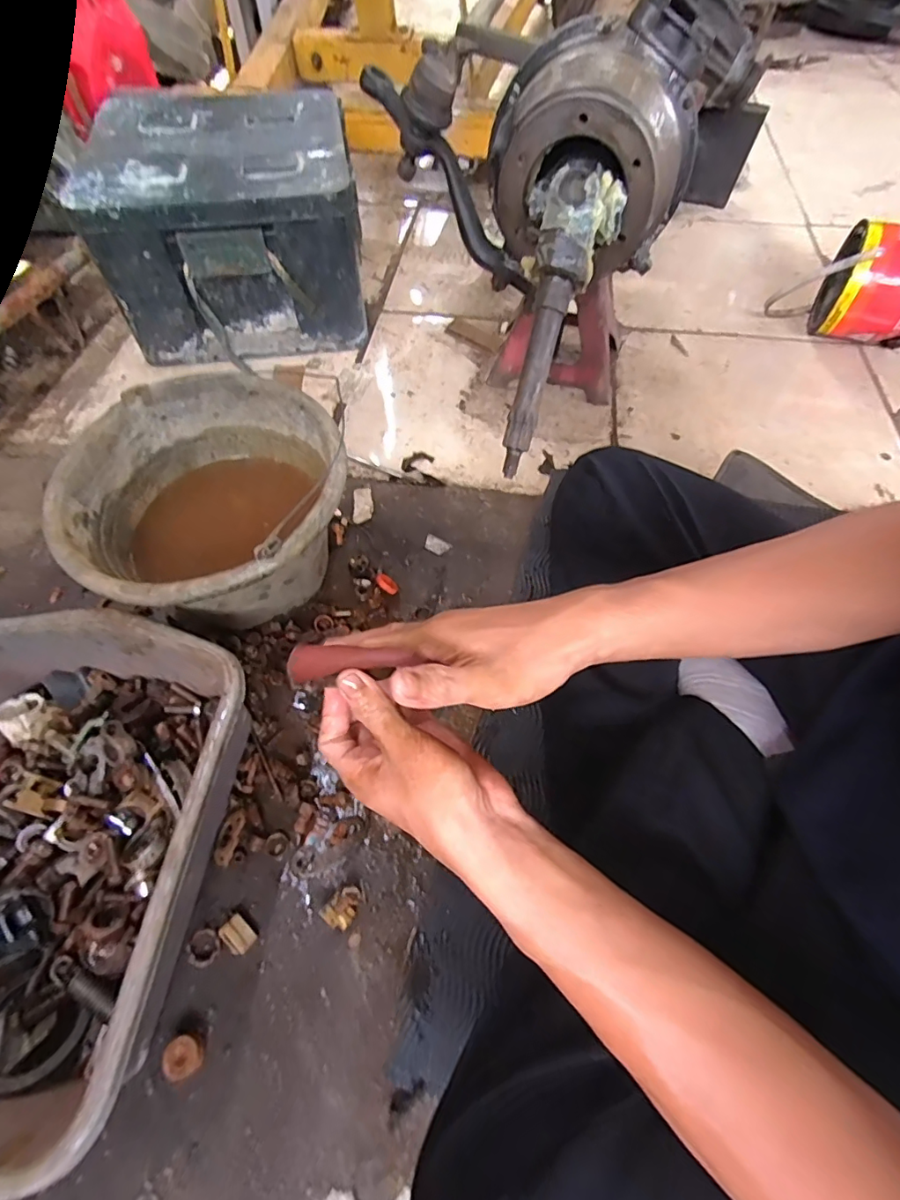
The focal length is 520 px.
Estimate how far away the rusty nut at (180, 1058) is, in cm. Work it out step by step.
Edge pixels: (182, 1033), (182, 1082)
Actual size ≈ 3.7 cm
Size in pixels = 1082 - 1033 = 49 px
Depth = focal length × actual size / size in pixels = 520 × 3.7 / 49 = 39.3 cm
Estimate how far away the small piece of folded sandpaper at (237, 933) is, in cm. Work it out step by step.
Edge pixels: (224, 922), (250, 949)
Actual size ≈ 3.1 cm
Size in pixels = √((250 - 224)² + (949 - 922)²) = 37 px
Depth = focal length × actual size / size in pixels = 520 × 3.1 / 37 = 43.6 cm
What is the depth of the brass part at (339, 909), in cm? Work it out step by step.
Edge pixels: (359, 888), (328, 926)
Actual size ≈ 4.2 cm
Size in pixels = √((359 - 328)² + (926 - 888)²) = 49 px
Depth = focal length × actual size / size in pixels = 520 × 4.2 / 49 = 44.6 cm
